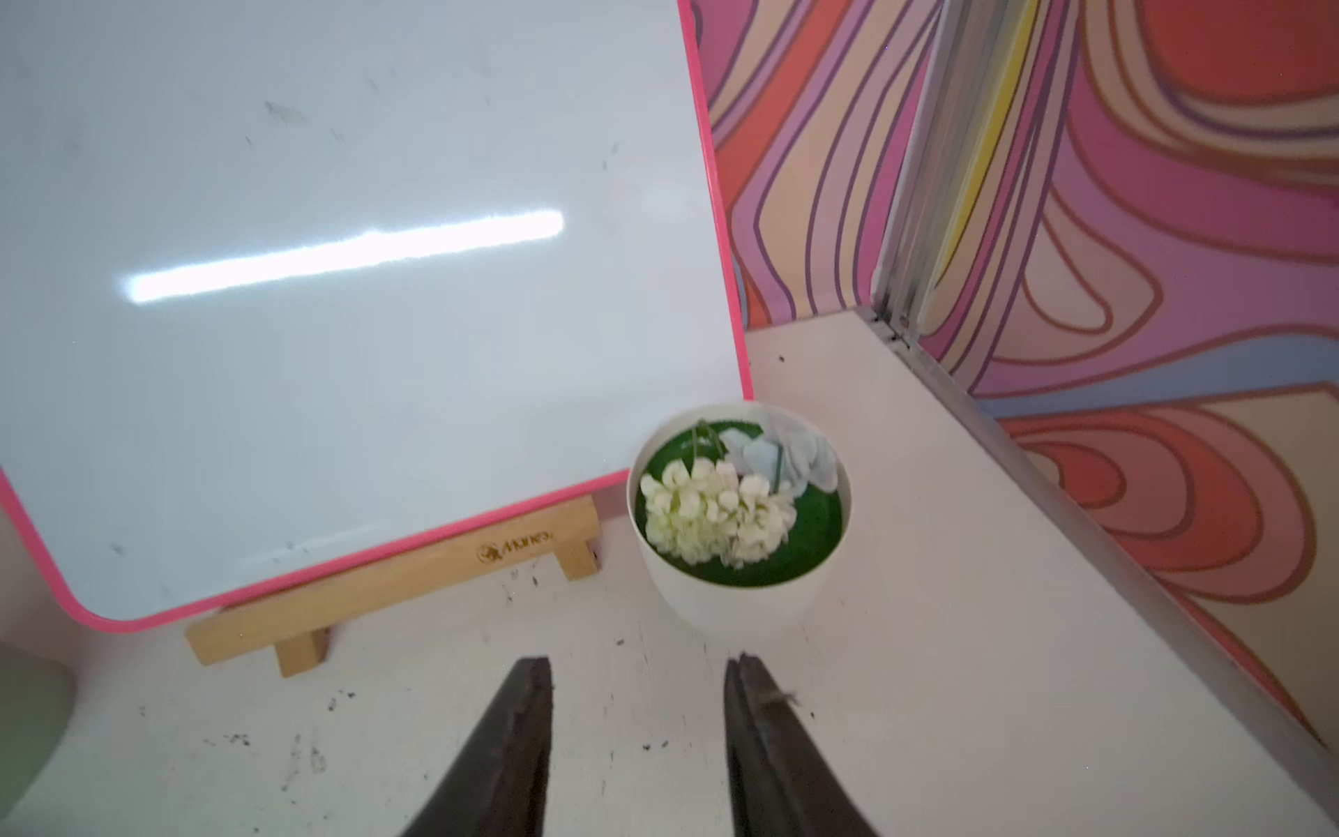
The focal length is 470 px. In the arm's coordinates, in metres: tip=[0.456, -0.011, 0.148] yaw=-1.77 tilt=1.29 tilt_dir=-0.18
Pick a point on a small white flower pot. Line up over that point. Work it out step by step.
Small white flower pot: pixel (727, 596)
Where the gripper would land: (680, 827)
Offset right in the picture ≈ 0.023 m
Offset up in the picture ≈ 0.056 m
Picture right, in the arm's axes = (cos(yaw), sin(yaw)) = (cos(-1.77), sin(-1.77)) = (-0.198, -0.980)
Picture up, in the arm's axes = (-sin(yaw), cos(yaw)) = (0.980, -0.198)
Move = offset right × picture right + offset up × picture up = 0.023 × (-0.198, -0.980) + 0.056 × (0.980, -0.198) = (0.050, -0.034) m
New position = tip + move = (0.456, -0.011) + (0.050, -0.034) = (0.506, -0.045) m
Length of the move = √(0.050² + (-0.034)²) = 0.060 m
Lined up to begin with (within 0.02 m)? 0.060 ≥ 0.02, so no
